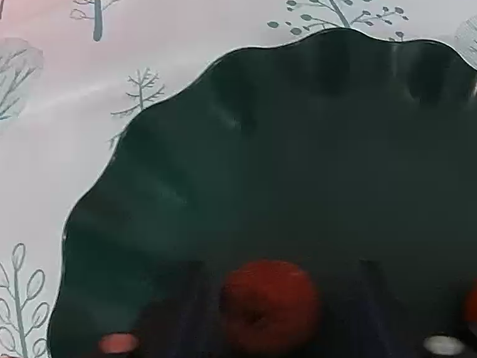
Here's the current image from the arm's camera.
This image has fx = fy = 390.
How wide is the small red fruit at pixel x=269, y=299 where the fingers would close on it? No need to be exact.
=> 3 cm
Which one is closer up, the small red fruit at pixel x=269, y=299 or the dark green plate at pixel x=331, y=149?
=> the small red fruit
